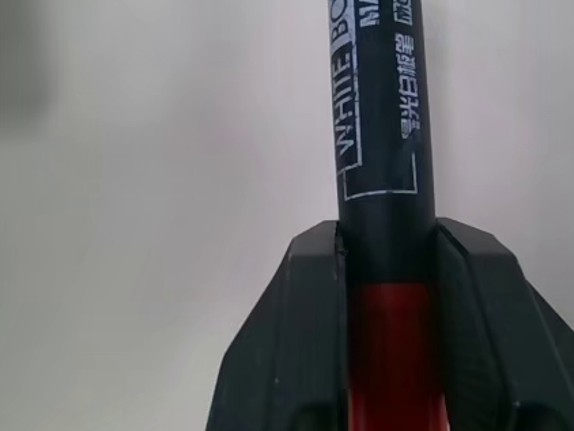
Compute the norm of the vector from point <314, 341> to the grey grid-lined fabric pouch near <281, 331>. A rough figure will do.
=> No grey grid-lined fabric pouch in this image.
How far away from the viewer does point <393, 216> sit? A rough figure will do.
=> 9 cm.
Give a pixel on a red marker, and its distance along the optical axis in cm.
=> <378, 140>, 9 cm
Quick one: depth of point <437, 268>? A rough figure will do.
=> 9 cm.
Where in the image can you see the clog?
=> Not visible.
